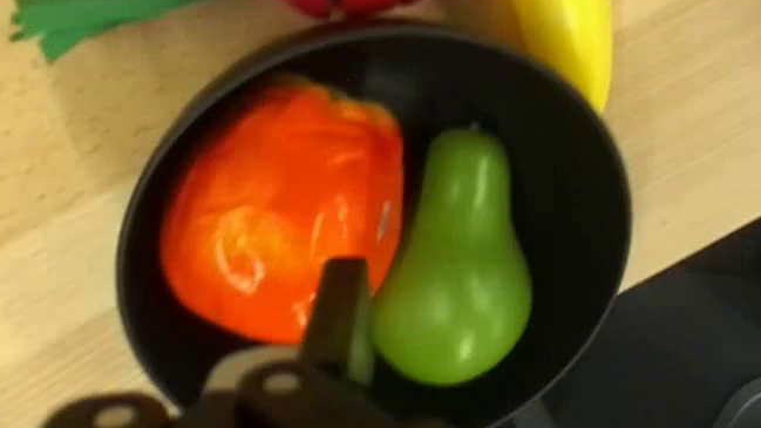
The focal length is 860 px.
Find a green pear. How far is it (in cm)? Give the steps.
Position in the image: (455, 292)
Opposite edges: (424, 382), (506, 159)
Size in the image = √((506 − 424)² + (382 − 159)²) = 238 px
Physical size ≈ 8.6 cm
Distance from the camera = focal length × physical size / size in the image = 860 × 8.6 / 238 = 31.1 cm
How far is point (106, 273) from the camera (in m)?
0.32
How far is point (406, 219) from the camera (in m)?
0.32
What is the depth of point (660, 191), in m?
0.36
